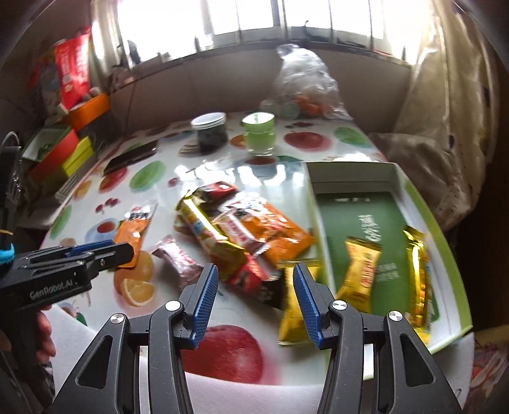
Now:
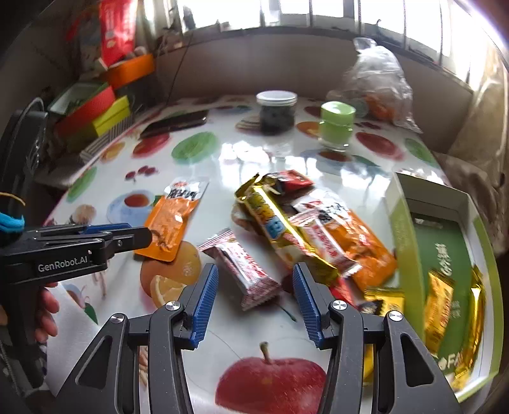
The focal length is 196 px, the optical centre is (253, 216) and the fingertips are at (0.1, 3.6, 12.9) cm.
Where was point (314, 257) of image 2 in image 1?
[225, 243]
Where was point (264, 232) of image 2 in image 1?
[193, 232]
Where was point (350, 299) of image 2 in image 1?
[259, 271]
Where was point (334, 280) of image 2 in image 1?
[243, 258]
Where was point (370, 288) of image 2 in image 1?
[281, 262]
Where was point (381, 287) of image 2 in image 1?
[293, 260]
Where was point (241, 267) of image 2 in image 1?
[175, 259]
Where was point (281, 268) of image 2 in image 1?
[207, 257]
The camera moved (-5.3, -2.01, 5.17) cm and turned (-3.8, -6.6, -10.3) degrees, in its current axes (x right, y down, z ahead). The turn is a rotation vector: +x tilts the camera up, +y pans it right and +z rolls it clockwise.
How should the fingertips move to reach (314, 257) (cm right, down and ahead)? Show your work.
Same point in image 1: (225, 243)
Lens distortion: small
Without the rotation = (225, 243) rotated by (3.8, 6.6, 10.3) degrees = (245, 226)
Disparity in x = 245 − 314 = -69 px
Pixels from centre = 245 − 253 = -8 px
Depth = (focal length × move right − pixels from centre × move ahead) / disparity = (196 × (-5.3) − (-8) × 5.17) / (-69) = (-1038.8 − (-41.36)) / (-69) = -997.44 / (-69) = 14.5 cm
Right of the camera ≈ 4.7 cm
Down from the camera ≈ 3.1 cm
From the fingertips = (right, down, depth) − fingertips = (4.7, 3.1, 14.5) − (0.1, 3.6, 12.9) = (4.6, -0.5, 1.6) cm
Would the fingertips close on that exact spot? no
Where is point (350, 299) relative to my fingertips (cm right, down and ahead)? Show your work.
Same point in image 1: (259, 271)
Lens distortion: too large to triangulate
Depth by eye ≈ 11.7 cm
Right of the camera ≈ 6.8 cm
Down from the camera ≈ 5.8 cm
From the fingertips = (right, down, depth) − fingertips = (6.8, 5.8, 11.7) − (0.1, 3.6, 12.9) = (6.7, 2.2, -1.2) cm
Would the fingertips close on that exact spot? no
